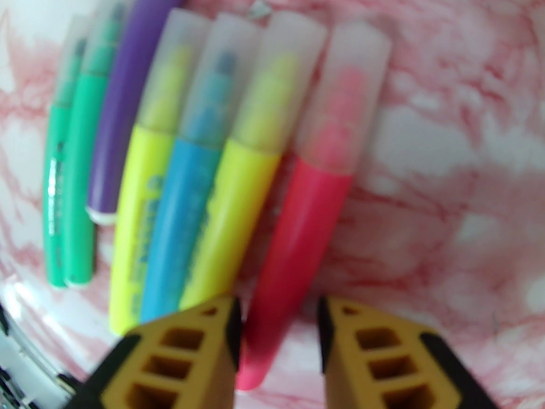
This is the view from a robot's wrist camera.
Suppose the pink marker at column 304, row 230 and the pen caps at column 219, row 73 swapped spots. In the image, which side of the pen caps at column 219, row 73 would the pink marker at column 304, row 230 then be on: left or right?
1) left 2) right
1
To keep the pink marker at column 304, row 230 from colliding with the pen caps at column 219, row 73, which sideways direction in the image should it not be moved, right or left?
1) left 2) right
1
